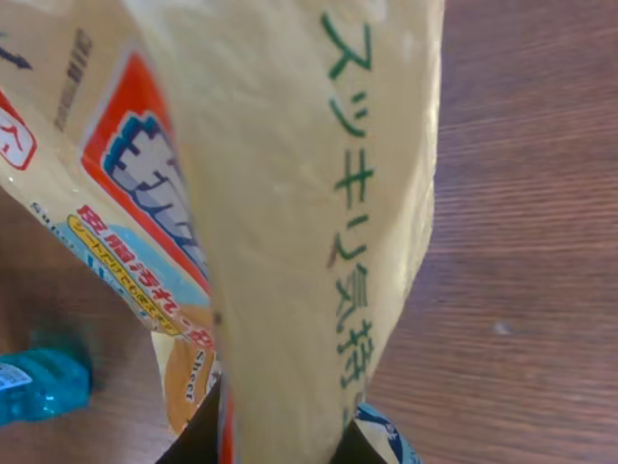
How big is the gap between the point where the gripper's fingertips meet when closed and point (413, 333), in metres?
0.120

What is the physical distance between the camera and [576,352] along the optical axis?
0.177m

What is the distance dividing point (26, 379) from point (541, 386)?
0.893 ft

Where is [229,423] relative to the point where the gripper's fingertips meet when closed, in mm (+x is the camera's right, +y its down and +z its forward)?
(-3, -6, -32)

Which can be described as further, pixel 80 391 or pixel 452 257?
pixel 80 391

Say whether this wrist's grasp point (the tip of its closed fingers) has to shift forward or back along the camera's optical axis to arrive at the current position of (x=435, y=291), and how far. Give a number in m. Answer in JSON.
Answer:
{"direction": "forward", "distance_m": 0.103}

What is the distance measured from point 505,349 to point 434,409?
4.1cm

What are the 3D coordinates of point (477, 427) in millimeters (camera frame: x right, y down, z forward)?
(72, 84, 187)

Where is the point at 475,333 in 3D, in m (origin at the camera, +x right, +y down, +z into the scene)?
(0.072, 0.044, 0.190)

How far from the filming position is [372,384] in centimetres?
20.4

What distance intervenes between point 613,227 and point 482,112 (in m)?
0.070

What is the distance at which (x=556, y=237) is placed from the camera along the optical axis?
182 millimetres

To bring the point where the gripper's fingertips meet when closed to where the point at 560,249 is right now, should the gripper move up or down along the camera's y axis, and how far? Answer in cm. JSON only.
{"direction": "up", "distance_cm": 2.7}

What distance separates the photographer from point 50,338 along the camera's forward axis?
289 mm

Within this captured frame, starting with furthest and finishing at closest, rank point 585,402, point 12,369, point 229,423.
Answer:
point 12,369 > point 585,402 > point 229,423

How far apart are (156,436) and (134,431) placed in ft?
0.059

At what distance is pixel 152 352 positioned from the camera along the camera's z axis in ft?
0.834

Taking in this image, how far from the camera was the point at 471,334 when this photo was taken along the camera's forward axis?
0.625 feet

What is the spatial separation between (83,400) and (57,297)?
7.9cm

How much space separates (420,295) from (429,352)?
1.01 inches

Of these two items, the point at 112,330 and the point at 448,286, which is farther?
the point at 112,330

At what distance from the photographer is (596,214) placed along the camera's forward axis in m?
0.178

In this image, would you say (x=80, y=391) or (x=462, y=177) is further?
(x=80, y=391)

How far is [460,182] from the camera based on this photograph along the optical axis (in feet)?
0.646

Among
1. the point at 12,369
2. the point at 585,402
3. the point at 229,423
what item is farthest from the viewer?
the point at 12,369

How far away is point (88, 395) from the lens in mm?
266

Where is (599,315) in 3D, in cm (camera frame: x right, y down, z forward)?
(11.4, 3.3, 17.5)
